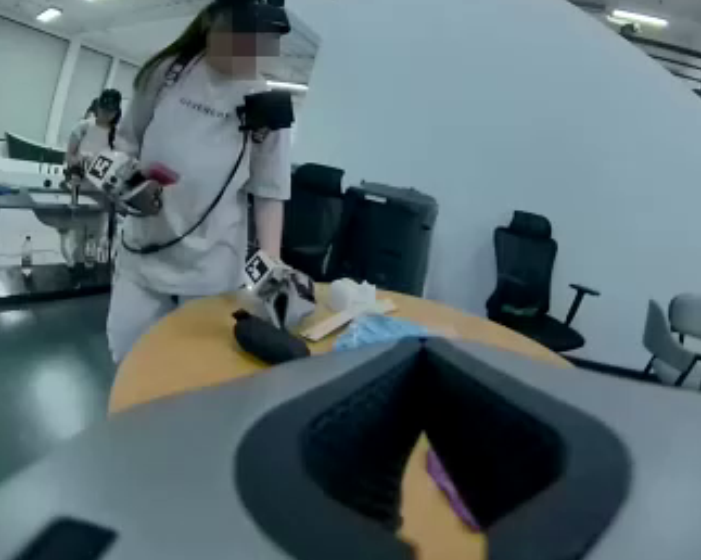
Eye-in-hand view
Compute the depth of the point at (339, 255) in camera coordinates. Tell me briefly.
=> That's 2.0 m.
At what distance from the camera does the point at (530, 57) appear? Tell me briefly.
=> It's roughly 1.8 m from the lens.
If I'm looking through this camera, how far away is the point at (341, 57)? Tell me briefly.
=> Its depth is about 2.5 m.
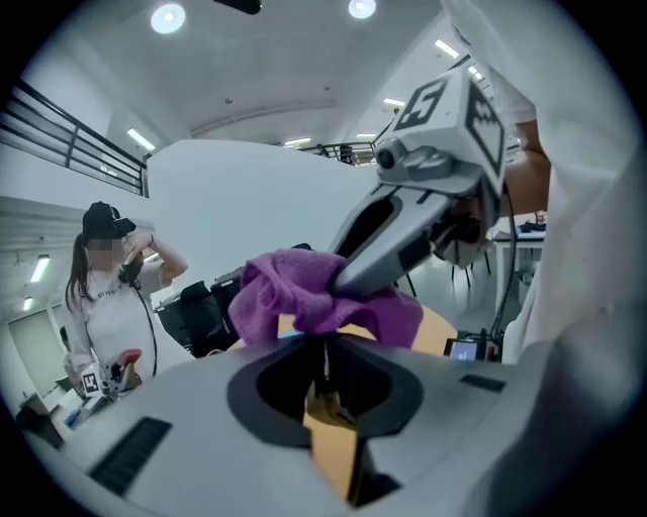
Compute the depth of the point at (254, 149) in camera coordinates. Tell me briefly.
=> That's 2.1 m.
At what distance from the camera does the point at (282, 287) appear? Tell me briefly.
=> It's roughly 0.1 m from the lens.
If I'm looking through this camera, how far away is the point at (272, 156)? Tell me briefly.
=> Its depth is about 2.2 m.
